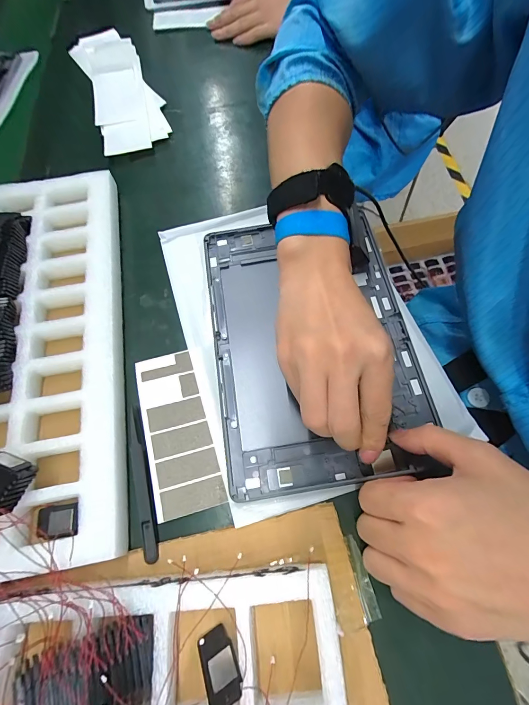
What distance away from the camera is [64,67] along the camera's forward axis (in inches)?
18.59

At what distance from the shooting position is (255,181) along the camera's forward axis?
0.39 meters

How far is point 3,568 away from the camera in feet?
0.71

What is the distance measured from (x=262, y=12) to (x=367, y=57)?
347 mm

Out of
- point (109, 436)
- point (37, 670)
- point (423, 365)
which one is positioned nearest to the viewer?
point (37, 670)

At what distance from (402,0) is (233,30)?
386mm

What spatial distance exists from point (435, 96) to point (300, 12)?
0.12 m

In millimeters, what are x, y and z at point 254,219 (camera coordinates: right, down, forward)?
(-10, -142, 356)

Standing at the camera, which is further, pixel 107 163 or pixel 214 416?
pixel 107 163

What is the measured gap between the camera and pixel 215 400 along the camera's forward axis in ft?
0.90

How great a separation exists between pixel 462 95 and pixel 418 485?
0.30 m

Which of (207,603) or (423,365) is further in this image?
(423,365)

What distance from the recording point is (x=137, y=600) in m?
0.20

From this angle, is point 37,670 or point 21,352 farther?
point 21,352

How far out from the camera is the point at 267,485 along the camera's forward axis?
0.822 feet

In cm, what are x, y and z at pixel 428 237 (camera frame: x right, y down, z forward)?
(43.8, -30.7, 88.9)

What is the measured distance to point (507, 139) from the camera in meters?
0.21

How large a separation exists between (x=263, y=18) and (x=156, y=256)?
16.00 inches

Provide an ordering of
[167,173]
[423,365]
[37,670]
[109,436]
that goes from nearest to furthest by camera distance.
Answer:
[37,670], [109,436], [423,365], [167,173]

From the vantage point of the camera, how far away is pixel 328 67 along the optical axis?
0.26m

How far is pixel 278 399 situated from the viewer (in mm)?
279

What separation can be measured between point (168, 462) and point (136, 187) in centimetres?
30.4

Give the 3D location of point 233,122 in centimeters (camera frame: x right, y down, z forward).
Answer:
(-4.0, -29.2, 42.3)
